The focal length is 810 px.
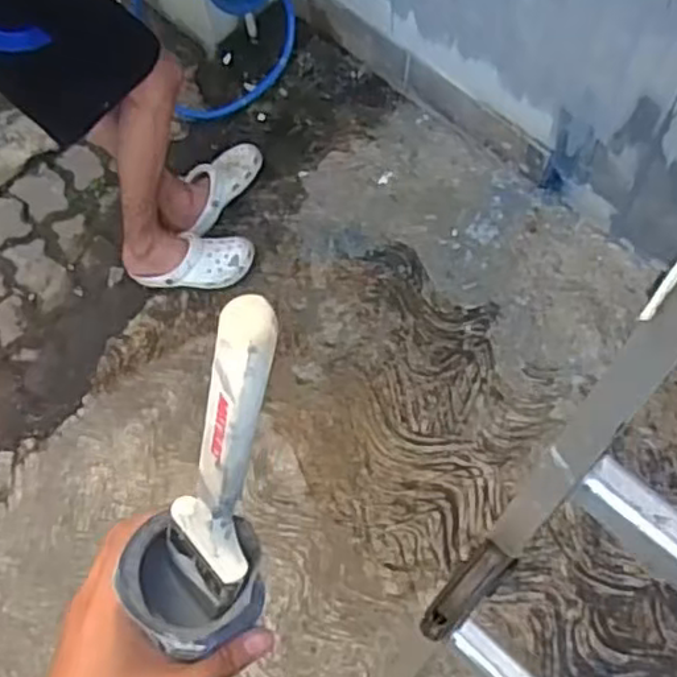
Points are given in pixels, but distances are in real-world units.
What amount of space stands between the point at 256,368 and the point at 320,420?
137.5 cm

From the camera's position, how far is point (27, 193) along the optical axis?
1.90 meters

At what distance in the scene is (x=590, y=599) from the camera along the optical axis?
4.826 feet

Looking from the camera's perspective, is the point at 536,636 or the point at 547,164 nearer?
the point at 536,636

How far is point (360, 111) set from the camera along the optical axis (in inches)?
76.36

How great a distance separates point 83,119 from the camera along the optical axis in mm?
1382

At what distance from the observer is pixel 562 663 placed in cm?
143.3

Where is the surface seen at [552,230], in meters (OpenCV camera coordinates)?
(0.463, -0.234, 1.772)

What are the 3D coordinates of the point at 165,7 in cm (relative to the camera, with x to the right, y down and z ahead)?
(-42.6, -81.6, 201.6)

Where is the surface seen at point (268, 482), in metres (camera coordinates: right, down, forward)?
(-0.137, 0.282, 1.590)

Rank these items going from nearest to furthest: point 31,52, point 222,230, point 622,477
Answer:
point 622,477 → point 31,52 → point 222,230

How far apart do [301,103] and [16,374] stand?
90.3 cm

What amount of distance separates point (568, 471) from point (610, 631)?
3.805 feet

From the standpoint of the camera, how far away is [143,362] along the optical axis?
5.590 ft

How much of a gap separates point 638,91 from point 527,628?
970mm

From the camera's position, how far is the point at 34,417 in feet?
5.50

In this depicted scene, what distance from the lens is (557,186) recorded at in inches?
70.08

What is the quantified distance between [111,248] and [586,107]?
1.06 metres

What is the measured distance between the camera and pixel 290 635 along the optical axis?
4.811 feet

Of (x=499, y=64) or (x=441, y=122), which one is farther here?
(x=441, y=122)

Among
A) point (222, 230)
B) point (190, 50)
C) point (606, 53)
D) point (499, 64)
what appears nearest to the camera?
point (606, 53)

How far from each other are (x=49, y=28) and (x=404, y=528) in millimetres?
1046

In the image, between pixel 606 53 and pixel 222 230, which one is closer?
pixel 606 53
